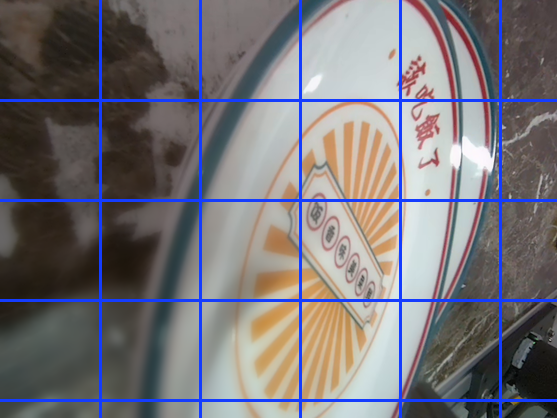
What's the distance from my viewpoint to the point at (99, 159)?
0.111m
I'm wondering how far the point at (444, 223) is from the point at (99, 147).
0.178m
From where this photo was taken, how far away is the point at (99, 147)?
0.110m
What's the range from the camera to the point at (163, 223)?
0.128m
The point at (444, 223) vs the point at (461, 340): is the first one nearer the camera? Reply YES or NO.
YES
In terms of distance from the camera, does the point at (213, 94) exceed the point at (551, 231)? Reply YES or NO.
NO
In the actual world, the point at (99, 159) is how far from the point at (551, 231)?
0.453m
